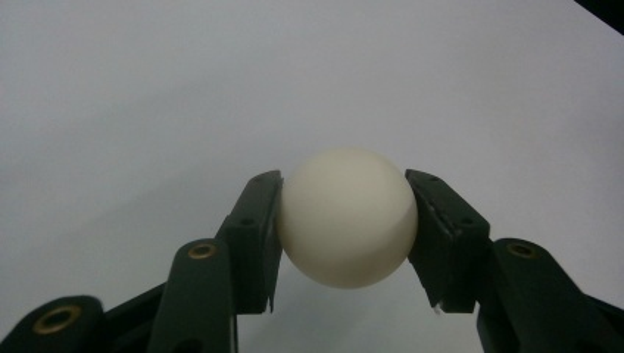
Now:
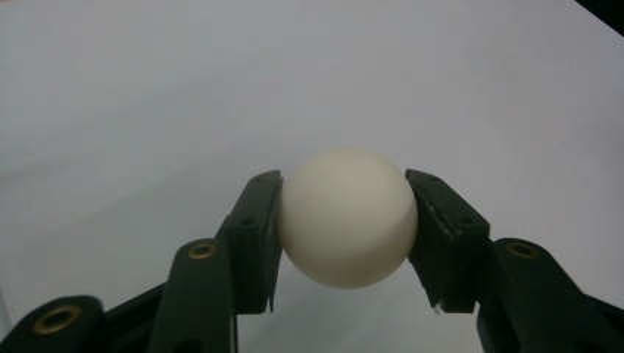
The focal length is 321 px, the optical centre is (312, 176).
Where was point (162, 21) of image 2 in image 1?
[122, 23]
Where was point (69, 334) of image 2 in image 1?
on the gripper
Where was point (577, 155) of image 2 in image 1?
[565, 151]
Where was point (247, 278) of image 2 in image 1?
on the gripper
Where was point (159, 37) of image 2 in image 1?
[118, 40]
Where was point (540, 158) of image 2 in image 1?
[527, 156]
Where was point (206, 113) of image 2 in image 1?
[168, 121]
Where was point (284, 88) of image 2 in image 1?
[253, 91]
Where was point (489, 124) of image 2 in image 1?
[472, 122]
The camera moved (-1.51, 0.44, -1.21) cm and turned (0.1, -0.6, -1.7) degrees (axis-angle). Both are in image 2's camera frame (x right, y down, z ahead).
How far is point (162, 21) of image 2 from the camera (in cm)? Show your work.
Same point in image 1: (122, 23)
Lens distortion: small
Without the rotation = (122, 23) rotated by (-0.1, 0.6, 1.7) degrees = (131, 19)
Shift in x = 131 - 162 = -31 px
Pixels from centre = 131 - 312 = -181 px
Depth = (focal length · move right - pixels from centre · move ahead) / shift = (321 · (-1.51) - (-181) · (-1.21)) / (-31) = (-484.71 - 219.01) / (-31) = -703.72 / (-31) = 22.7 cm
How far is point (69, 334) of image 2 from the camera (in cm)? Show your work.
Same point in image 1: it moves with the camera, so can't triangulate
Depth ≈ 5.1 cm
